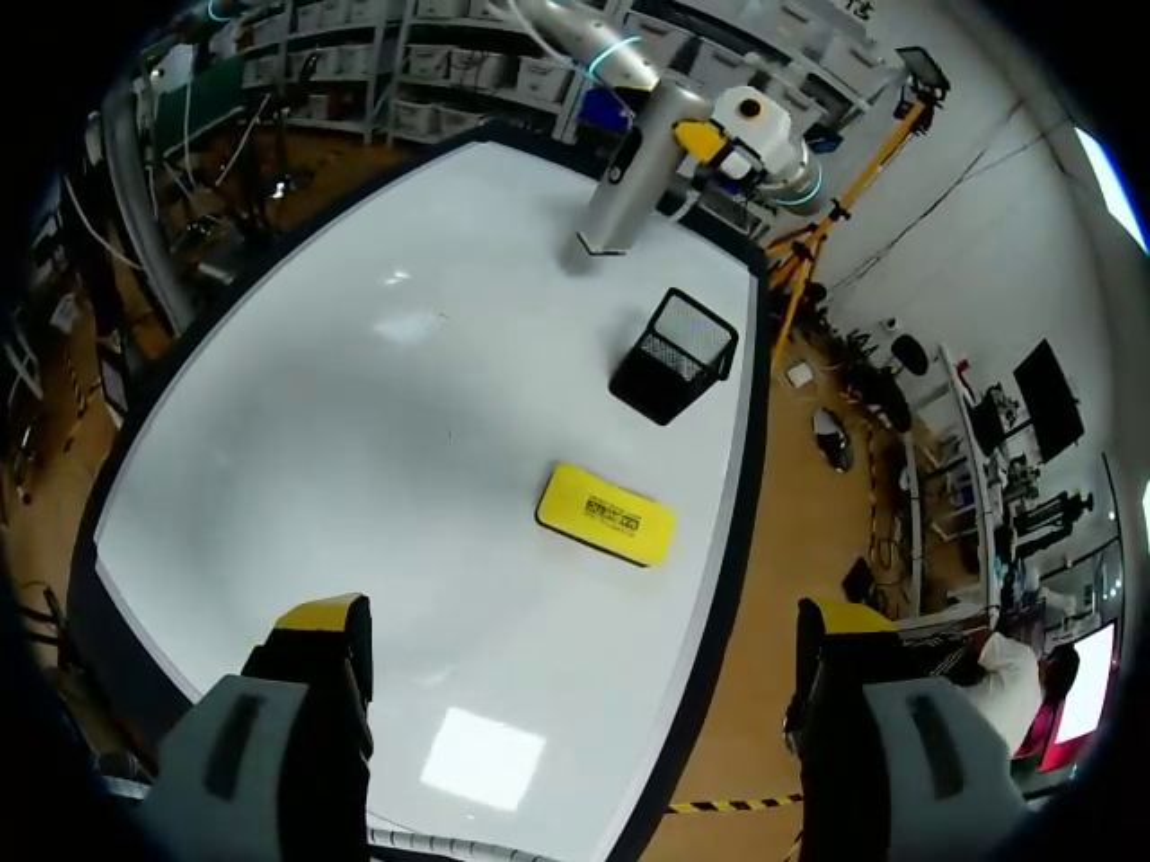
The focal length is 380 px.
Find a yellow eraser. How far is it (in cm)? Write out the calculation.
Pixel: (604, 516)
Endpoints: (547, 490), (670, 545)
Size in the image = √((670 − 547)² + (545 − 490)²) = 135 px
Actual size ≈ 10.8 cm
Depth = focal length × actual size ÷ size in the image = 380 × 10.8 ÷ 135 = 30.4 cm
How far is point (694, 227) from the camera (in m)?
0.60
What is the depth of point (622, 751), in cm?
23.1
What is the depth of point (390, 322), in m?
0.33
